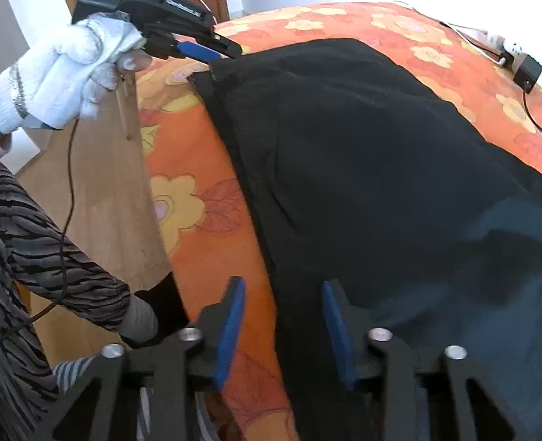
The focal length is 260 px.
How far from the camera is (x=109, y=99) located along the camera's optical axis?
3.228 feet

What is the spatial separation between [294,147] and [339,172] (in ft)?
0.12

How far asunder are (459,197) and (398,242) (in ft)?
0.19

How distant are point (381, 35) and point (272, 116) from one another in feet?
0.92

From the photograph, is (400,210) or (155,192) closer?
(400,210)

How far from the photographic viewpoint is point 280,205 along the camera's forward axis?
15.0cm

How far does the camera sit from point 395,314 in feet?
0.36

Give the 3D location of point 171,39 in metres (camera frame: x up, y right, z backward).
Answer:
(0.200, -0.112, -0.226)

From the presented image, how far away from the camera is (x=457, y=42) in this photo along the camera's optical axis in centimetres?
30.0

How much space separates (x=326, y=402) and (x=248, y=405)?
3.8 cm

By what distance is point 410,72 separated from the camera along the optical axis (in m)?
0.23

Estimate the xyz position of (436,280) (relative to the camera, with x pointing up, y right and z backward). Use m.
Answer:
(-0.031, 0.084, -0.113)

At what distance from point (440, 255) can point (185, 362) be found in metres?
0.13

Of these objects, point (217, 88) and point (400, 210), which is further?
point (217, 88)

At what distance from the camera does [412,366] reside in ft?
0.19

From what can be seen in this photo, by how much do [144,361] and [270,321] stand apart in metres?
0.07

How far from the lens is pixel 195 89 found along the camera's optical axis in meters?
0.24

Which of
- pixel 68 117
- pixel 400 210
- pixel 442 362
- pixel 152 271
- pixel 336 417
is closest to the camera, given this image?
pixel 442 362

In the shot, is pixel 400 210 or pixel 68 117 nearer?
pixel 400 210

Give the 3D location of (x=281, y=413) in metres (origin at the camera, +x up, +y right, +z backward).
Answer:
(-0.093, 0.004, -0.102)

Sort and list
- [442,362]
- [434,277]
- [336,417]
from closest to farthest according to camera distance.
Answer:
1. [442,362]
2. [336,417]
3. [434,277]

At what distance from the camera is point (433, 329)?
0.10 meters

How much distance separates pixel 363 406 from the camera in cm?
9.2
